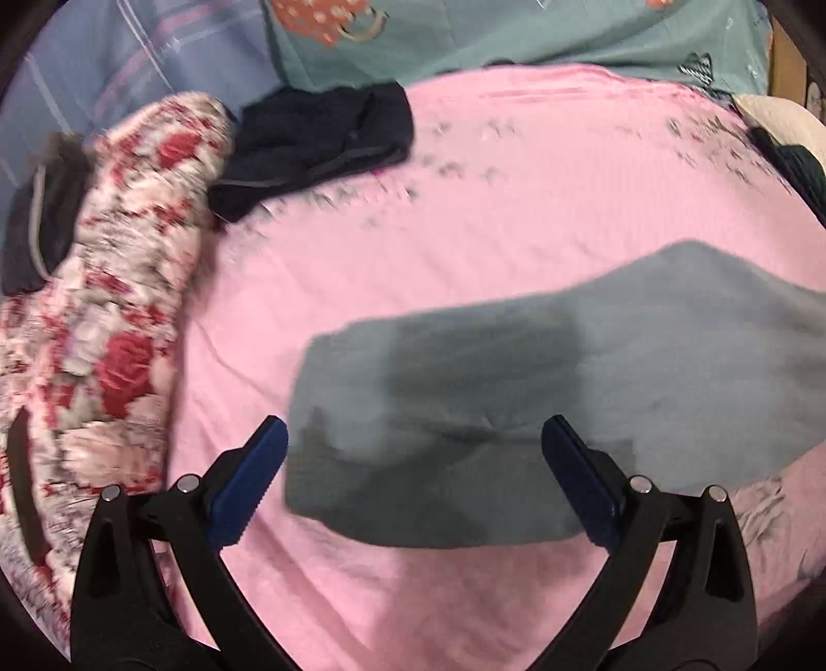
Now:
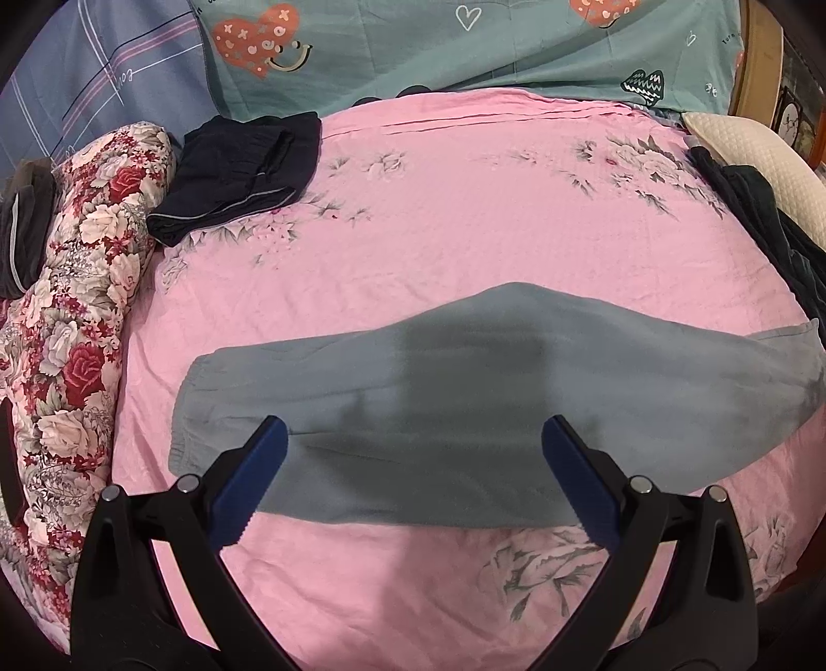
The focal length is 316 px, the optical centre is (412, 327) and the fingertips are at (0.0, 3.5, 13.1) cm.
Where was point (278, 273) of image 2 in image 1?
[408, 235]
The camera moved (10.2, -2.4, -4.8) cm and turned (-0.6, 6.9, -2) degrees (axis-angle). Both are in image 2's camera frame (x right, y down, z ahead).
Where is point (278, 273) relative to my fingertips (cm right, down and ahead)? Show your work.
Match in image 1: (408, 235)
Lens distortion: too large to triangulate
Depth by eye ≈ 28.9 cm
Right of the camera ≈ -13.2 cm
Down from the camera ≈ -5.3 cm
Offset = (right, down, depth) − fingertips = (-13.2, -5.3, 28.9) − (0.0, 3.5, 13.1) = (-13.2, -8.8, 15.8) cm
Would closing now pinch that exact spot? no
